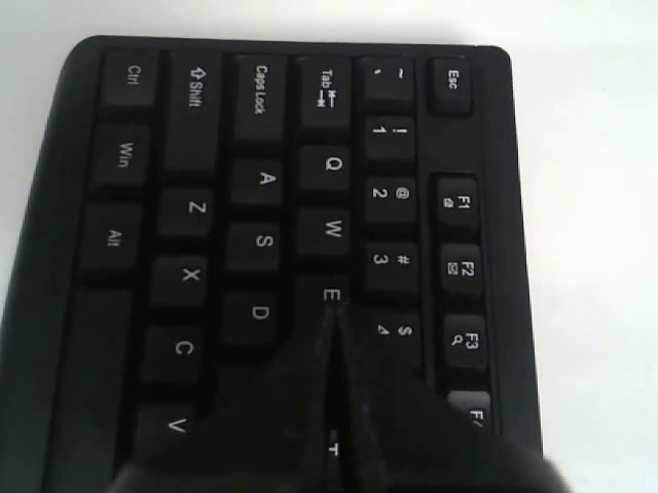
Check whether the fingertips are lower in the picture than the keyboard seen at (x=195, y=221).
yes
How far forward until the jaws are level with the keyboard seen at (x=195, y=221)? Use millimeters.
33 mm
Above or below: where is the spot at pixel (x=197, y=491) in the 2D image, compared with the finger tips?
below
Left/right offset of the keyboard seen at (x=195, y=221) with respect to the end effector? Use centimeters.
3.8 cm to the left
